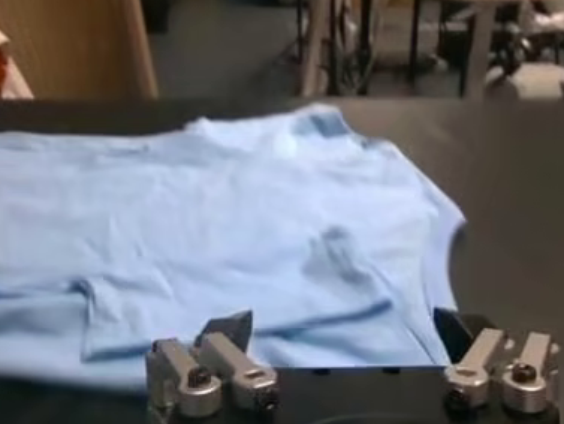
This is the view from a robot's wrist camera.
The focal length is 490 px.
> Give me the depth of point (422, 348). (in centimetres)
27.1 cm
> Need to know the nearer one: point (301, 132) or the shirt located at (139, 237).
The shirt located at (139, 237)
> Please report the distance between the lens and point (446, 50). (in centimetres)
361.7 cm
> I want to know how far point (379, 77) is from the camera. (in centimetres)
340.5 cm
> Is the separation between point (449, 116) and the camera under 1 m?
Yes
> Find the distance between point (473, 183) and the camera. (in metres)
0.413 m
